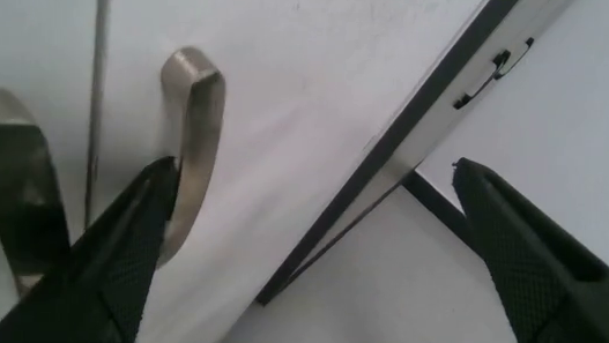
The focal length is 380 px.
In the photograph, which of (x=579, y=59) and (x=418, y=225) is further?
(x=418, y=225)

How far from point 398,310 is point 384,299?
46 millimetres

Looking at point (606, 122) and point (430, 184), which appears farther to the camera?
point (430, 184)

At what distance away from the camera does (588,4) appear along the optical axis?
959 millimetres

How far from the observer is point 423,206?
1394 millimetres

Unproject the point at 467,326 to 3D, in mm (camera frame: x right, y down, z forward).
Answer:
(465, 446, 1088)

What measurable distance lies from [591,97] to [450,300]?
66.7 centimetres

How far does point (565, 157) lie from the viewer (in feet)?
3.594

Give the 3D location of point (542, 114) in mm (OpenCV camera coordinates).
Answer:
(664, -158, 1089)

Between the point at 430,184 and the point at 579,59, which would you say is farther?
the point at 430,184

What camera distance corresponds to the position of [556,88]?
3.449 feet

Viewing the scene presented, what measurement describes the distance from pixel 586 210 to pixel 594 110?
0.959ft

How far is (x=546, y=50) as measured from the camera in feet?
3.395

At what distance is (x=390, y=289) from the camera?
106.0cm

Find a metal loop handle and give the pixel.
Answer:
(197, 121)

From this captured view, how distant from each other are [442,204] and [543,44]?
0.573 m

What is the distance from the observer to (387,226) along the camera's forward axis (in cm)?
123.5

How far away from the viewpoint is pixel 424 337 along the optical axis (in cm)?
99.8
